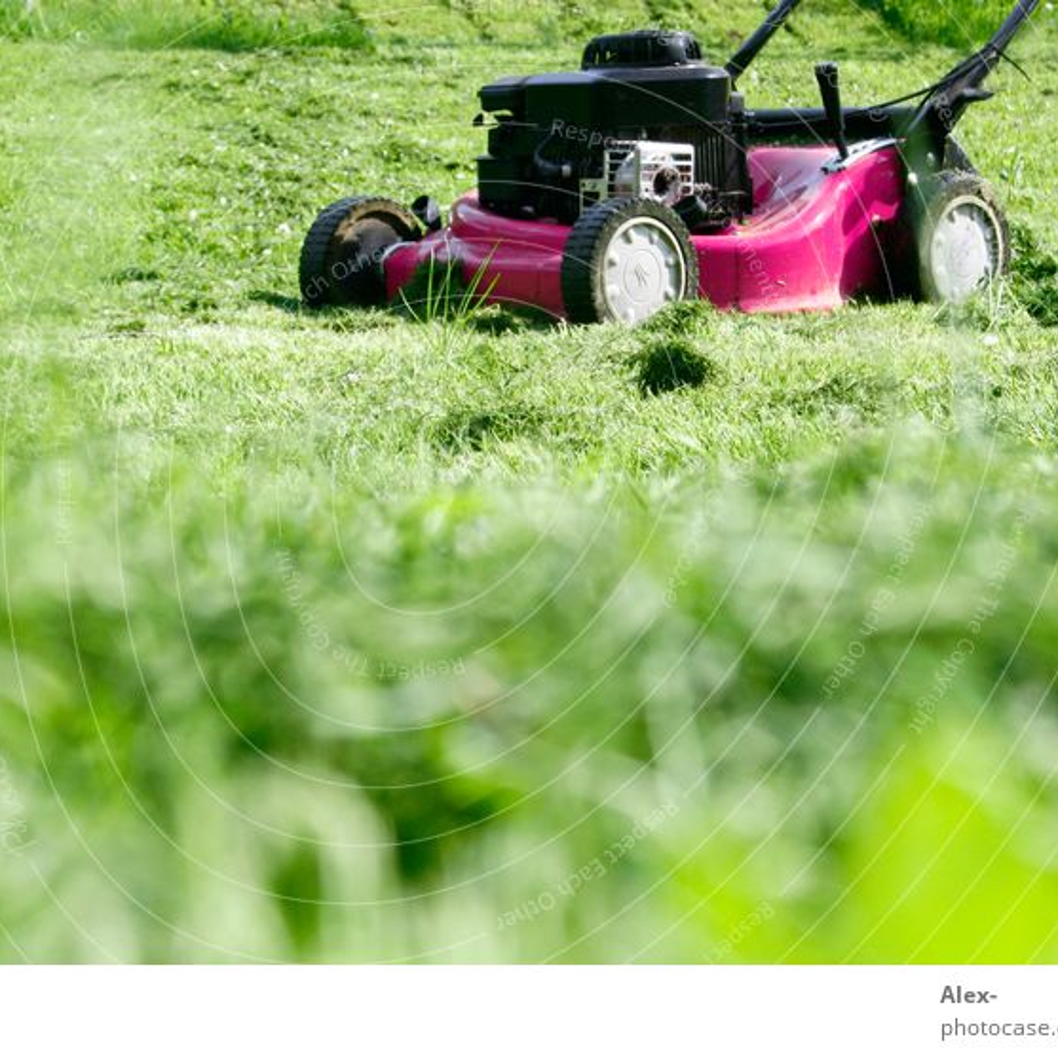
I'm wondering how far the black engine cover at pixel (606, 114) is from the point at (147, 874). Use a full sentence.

Measured point to point, the point at (147, 874) and the black engine cover at pixel (606, 114) are 2.22m apart.

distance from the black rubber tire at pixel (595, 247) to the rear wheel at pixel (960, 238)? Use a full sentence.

The Euclidean distance from the black rubber tire at pixel (595, 247) to the rear wheel at pixel (960, 238) measures 0.66m.

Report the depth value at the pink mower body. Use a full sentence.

The distance from the camera to the pink mower body is 3.80m.

